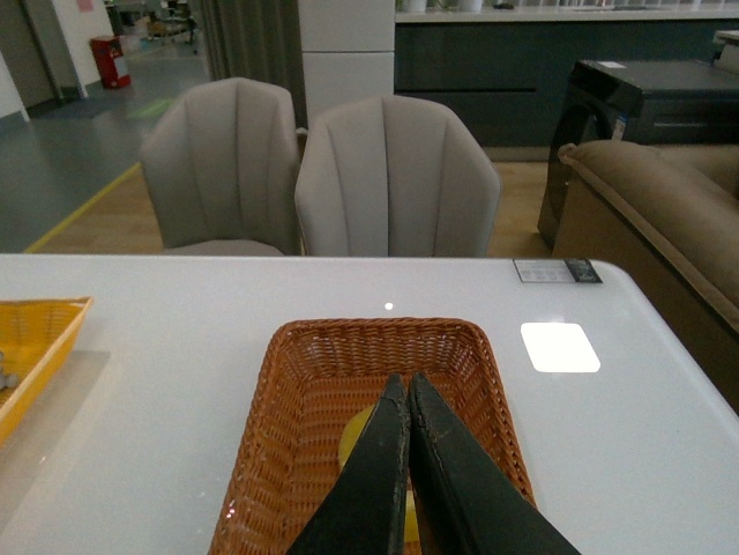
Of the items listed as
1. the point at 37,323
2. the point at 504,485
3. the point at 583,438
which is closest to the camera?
the point at 504,485

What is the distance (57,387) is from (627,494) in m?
0.643

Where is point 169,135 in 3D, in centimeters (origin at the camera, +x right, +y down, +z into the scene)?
(-55.2, -40.5, 126.0)

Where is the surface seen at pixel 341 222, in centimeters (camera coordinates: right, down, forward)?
(-6.7, -14.3, 109.1)

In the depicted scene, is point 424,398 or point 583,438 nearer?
point 424,398

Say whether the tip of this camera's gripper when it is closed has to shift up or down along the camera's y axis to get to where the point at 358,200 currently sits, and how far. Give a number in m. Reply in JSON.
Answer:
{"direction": "up", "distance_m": 0.218}

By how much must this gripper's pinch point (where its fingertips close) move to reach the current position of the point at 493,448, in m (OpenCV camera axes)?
(0.104, 0.127, 0.314)

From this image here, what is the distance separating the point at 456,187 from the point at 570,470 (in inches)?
28.37

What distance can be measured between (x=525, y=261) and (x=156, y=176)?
103.4cm

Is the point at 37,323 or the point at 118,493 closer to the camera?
the point at 118,493

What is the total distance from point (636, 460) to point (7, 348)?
0.766m

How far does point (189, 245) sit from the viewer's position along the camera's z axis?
1429mm

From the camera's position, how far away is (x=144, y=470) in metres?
0.462

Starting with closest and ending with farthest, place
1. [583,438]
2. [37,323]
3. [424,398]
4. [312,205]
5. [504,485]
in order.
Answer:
1. [504,485]
2. [424,398]
3. [583,438]
4. [37,323]
5. [312,205]

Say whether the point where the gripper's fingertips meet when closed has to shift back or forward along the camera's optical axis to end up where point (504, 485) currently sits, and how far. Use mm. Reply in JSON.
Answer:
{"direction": "back", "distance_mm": 33}

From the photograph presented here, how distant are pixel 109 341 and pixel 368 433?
648 millimetres

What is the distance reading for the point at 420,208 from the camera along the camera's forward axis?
1.110 meters

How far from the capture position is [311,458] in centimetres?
44.9

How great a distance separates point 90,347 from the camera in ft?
1.996

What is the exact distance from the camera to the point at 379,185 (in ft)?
3.579

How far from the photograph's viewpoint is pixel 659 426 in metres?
0.514

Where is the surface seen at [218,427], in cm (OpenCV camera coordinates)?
(-16.4, 15.7, 49.7)

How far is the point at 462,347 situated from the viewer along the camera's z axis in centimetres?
52.5

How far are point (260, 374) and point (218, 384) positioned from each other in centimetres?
11.1

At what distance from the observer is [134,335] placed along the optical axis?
631 mm

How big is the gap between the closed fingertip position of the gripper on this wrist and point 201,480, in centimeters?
42.1

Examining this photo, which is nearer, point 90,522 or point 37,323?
point 90,522
